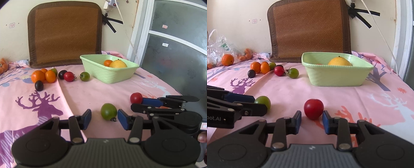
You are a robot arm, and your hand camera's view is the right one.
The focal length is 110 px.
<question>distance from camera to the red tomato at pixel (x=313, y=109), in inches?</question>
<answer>around 5.6 inches</answer>
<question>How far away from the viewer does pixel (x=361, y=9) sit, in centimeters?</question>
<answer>around 40.7 centimeters</answer>
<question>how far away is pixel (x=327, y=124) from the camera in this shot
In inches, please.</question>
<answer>around 4.1 inches</answer>
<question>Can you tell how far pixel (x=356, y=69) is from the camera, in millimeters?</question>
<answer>around 226 millimeters</answer>
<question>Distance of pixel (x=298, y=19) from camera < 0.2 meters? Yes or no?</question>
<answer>no</answer>
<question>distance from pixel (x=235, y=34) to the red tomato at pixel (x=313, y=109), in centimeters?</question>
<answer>around 72.1 centimeters</answer>
